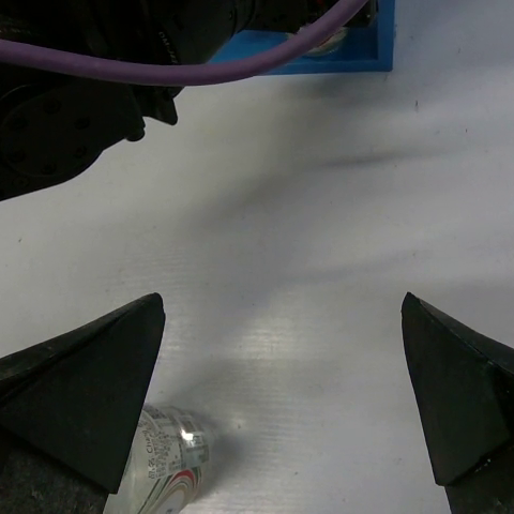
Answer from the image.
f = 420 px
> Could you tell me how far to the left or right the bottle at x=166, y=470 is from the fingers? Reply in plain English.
Centering the tool tip on the bottle at x=166, y=470 calls for a sideways translation of 5.6 cm to the left.
